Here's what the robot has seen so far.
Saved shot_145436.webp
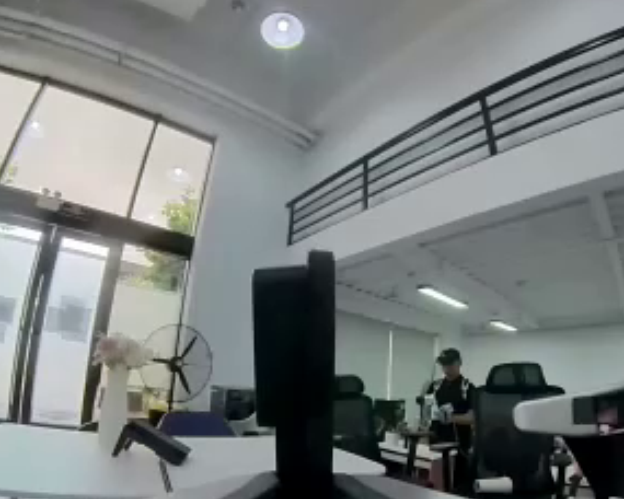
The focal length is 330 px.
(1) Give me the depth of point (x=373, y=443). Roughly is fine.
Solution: ~1.9 metres
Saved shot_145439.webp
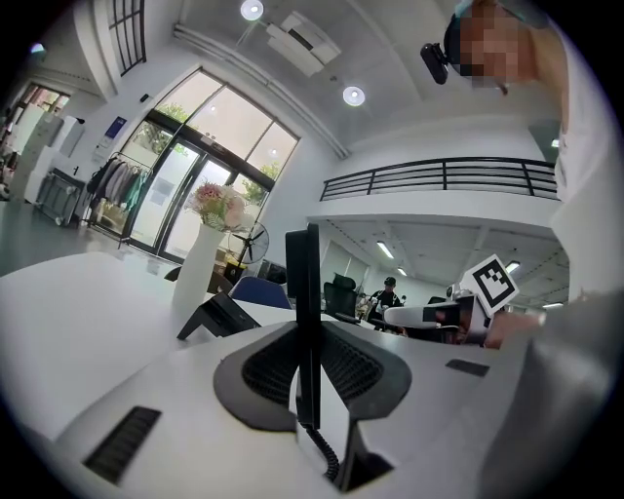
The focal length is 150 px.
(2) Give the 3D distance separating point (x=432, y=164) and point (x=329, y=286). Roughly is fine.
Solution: ~3.1 metres
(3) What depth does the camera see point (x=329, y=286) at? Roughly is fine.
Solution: ~1.6 metres
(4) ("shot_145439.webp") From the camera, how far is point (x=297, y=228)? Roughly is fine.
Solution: ~4.0 metres
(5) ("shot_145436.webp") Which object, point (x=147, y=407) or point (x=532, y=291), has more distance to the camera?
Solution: point (x=532, y=291)
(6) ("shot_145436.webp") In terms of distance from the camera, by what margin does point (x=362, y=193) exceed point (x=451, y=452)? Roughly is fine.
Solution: ~2.5 metres
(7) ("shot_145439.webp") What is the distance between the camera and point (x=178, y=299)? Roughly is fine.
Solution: ~0.3 metres
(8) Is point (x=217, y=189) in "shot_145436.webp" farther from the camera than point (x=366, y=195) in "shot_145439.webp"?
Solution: yes
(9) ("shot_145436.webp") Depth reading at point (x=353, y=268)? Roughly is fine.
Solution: ~4.7 metres
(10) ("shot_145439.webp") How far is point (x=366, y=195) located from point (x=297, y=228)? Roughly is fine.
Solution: ~2.0 metres
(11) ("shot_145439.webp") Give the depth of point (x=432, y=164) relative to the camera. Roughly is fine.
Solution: ~2.2 metres
